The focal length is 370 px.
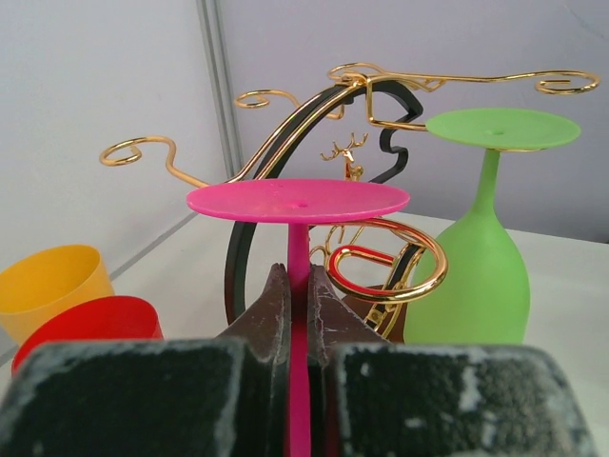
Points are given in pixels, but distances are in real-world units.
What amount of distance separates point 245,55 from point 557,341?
666mm

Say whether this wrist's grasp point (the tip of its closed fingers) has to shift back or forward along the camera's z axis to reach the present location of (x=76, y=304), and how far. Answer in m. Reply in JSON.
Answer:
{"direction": "forward", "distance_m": 0.124}

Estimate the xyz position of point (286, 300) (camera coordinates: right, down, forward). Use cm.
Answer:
(-0.6, 2.1, 11.0)

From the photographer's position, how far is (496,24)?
522 millimetres

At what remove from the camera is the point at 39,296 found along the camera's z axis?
0.31 metres

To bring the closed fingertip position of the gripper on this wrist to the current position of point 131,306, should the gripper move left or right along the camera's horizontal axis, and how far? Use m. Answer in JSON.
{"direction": "left", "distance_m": 0.124}

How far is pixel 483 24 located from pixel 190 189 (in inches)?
22.24

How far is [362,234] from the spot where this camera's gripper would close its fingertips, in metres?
0.48

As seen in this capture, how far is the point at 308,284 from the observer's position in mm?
120

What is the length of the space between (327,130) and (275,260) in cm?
28.5

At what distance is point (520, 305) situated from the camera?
238 millimetres

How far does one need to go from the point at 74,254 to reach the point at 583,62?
66.3 centimetres

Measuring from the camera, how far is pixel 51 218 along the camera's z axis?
48.1 centimetres

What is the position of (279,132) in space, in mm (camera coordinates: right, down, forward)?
(-17, -58, 223)

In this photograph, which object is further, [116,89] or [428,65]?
[428,65]

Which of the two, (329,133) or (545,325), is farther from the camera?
(329,133)

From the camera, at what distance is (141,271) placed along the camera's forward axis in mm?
569

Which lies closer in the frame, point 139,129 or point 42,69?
point 42,69

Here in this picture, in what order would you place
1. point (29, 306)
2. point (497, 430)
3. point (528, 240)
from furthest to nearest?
1. point (528, 240)
2. point (29, 306)
3. point (497, 430)

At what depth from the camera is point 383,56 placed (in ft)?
1.98

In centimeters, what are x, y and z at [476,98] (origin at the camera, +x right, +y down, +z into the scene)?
(26.6, -20.6, 57.9)

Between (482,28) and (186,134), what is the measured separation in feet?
1.70

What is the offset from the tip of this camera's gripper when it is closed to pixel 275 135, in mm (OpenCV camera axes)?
(-17, -75, 73)

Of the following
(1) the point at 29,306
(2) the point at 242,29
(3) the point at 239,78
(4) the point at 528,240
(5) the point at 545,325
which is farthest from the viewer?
(3) the point at 239,78

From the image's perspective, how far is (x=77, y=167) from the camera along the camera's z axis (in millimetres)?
500

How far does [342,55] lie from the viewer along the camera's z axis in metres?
0.63

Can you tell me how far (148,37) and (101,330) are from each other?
1.607 ft
